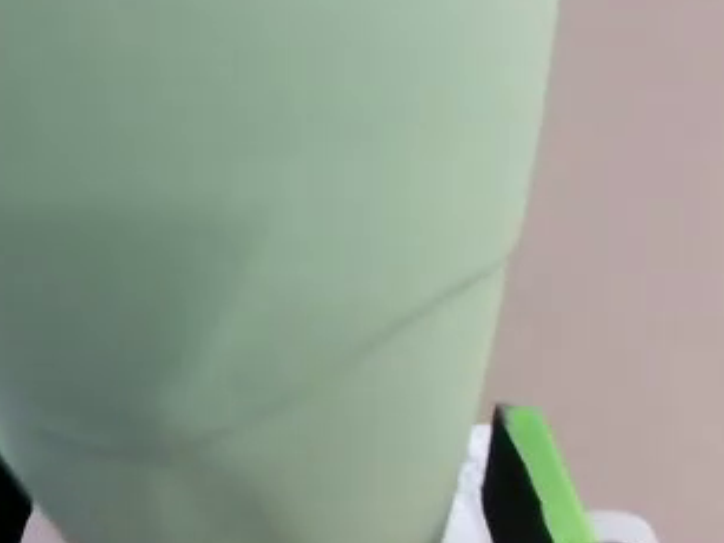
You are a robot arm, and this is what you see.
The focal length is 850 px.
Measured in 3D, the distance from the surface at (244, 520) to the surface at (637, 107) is 25.2 cm.
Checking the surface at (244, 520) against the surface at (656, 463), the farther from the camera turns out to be the surface at (656, 463).
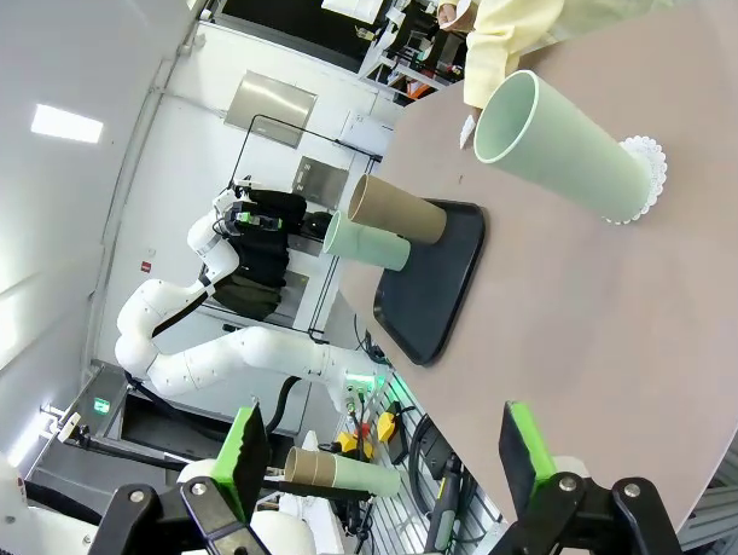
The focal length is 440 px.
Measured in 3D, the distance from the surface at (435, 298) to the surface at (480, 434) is 27.0 cm.
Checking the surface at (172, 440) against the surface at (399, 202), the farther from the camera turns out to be the surface at (172, 440).
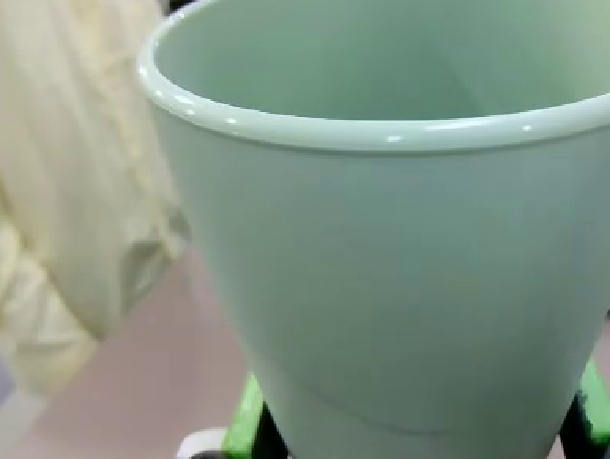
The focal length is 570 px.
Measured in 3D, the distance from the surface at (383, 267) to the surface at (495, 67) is 7.3 cm.
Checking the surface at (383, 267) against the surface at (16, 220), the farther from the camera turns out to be the surface at (16, 220).
